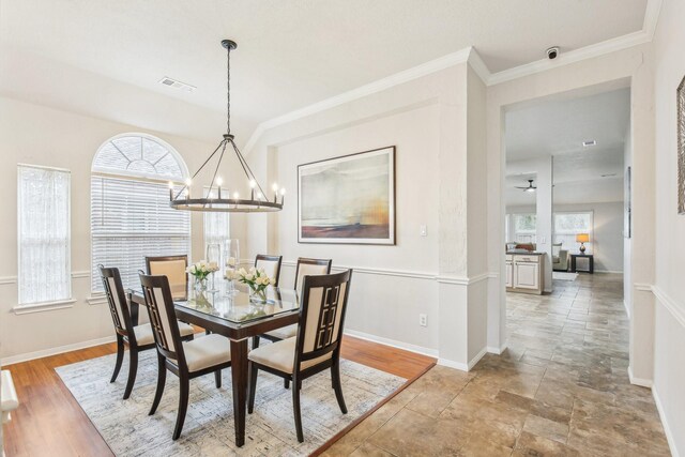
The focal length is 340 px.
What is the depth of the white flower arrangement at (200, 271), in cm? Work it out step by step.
Edge pixels: (188, 274), (216, 263)
Actual size ~ 26.3 cm
Size in pixels = sqrt((216 - 188)**2 + (274 - 263)**2) = 30 px
Distance from the camera = focal length * actual size / size in pixels = 340 * 26.3 / 30 = 298.1 cm
